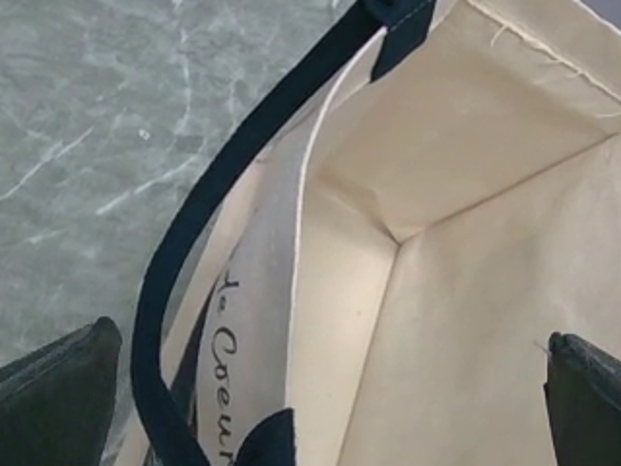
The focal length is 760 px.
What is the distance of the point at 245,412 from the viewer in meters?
0.229

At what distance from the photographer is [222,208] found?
0.298 meters

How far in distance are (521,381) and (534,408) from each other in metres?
0.022

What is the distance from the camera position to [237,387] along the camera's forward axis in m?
0.240

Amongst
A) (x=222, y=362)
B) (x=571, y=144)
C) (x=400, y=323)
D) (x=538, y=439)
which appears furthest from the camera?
(x=400, y=323)

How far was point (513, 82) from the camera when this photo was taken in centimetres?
39.0

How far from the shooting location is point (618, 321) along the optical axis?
36.3 cm

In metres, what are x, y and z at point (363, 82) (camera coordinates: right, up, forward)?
(0.021, 0.059, 0.298)

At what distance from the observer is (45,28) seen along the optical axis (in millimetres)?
500

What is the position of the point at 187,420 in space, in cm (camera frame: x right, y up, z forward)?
(-4.2, -6.5, 26.4)

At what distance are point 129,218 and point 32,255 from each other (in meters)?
0.064

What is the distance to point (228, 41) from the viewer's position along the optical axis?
0.568 metres

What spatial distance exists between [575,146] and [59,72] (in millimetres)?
320

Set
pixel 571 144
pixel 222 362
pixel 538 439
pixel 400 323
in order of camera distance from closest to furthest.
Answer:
pixel 222 362 < pixel 538 439 < pixel 571 144 < pixel 400 323

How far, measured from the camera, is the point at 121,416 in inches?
17.29

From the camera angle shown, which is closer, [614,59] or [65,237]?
[614,59]

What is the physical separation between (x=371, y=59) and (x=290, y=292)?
4.26 inches

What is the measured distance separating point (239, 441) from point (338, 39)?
0.518ft

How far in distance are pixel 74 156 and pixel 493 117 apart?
0.836ft

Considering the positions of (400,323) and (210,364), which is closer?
(210,364)

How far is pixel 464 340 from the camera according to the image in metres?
0.454

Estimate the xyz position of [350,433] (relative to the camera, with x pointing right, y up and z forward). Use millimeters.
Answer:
(27, -133, 498)
